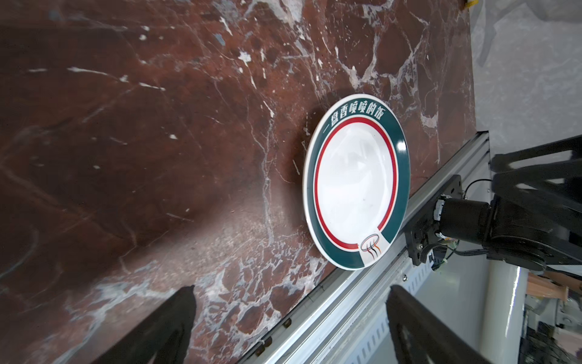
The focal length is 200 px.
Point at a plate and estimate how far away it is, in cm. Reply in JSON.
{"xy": [356, 171], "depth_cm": 24.4}
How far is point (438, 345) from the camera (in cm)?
6.3
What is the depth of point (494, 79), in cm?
46.6
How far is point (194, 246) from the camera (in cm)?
15.2
